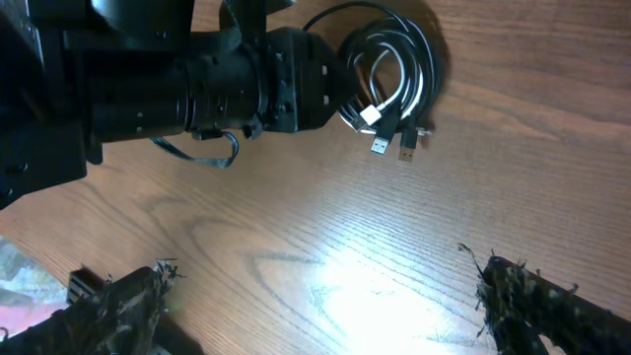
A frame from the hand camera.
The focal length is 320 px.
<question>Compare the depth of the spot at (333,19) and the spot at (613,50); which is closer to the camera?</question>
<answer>the spot at (613,50)</answer>
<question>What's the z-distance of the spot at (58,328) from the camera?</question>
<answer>roughly 2.4 in</answer>
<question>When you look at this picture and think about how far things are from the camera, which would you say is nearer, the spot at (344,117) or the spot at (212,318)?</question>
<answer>the spot at (344,117)</answer>
